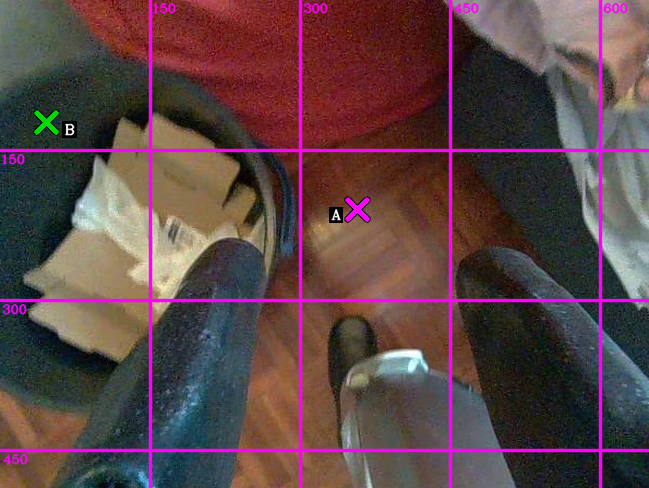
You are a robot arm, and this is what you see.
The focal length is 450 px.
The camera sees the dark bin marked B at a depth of 16 inches.
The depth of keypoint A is 25 inches.
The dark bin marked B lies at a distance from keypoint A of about 15 inches.
